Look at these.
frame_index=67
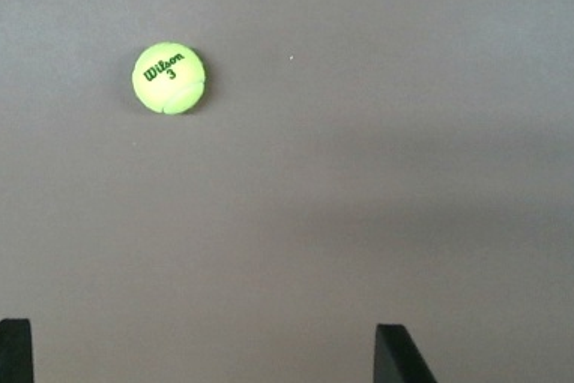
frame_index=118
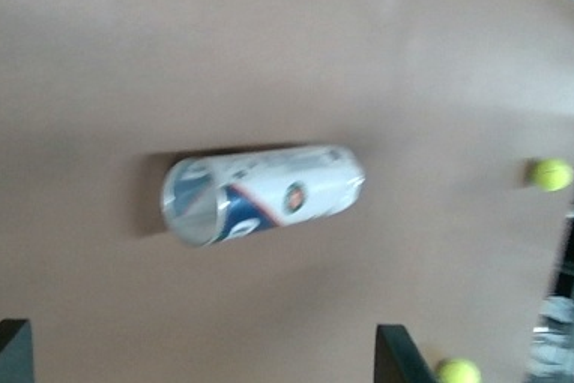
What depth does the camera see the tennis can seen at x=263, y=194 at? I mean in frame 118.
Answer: 522 mm
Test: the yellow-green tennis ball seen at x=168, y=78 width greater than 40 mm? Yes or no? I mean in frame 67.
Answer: yes
